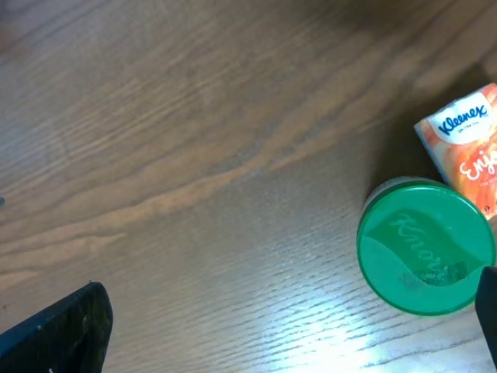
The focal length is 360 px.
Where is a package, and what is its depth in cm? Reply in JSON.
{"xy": [472, 137], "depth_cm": 21.6}
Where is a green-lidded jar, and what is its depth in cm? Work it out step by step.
Position in the image: (425, 236)
Edge pixels: (388, 301), (455, 191)
Size in the image = √((455 − 388)² + (301 − 191)²) = 129 px
Real size ≈ 6.4 cm
Distance from the camera = focal length × real size / size in the image = 360 × 6.4 / 129 = 17.9 cm
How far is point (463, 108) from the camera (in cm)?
21.7
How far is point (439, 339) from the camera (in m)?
0.255
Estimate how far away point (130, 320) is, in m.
0.319
